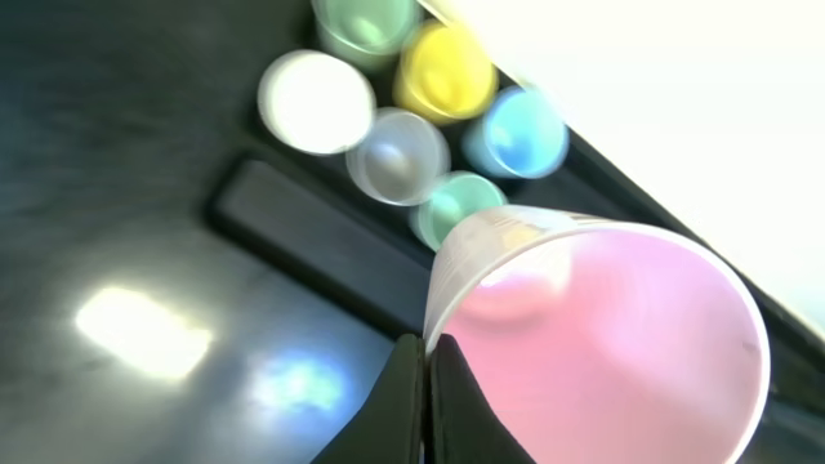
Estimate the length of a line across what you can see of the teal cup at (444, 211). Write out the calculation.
Physical size ≈ 7.6 cm
Edge pixels: (415, 231), (489, 181)
Apparent size = sqrt((489 - 415)^2 + (231 - 181)^2) = 89 px
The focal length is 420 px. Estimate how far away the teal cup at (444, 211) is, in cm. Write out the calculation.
Depth = focal length * physical size / apparent size = 420 * 7.6 / 89 = 35.9 cm
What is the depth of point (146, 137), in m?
0.370
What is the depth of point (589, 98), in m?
0.422
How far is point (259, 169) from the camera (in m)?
0.388
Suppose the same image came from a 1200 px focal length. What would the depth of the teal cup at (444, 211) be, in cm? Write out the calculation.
Depth = focal length * physical size / apparent size = 1200 * 7.6 / 89 = 102.5 cm
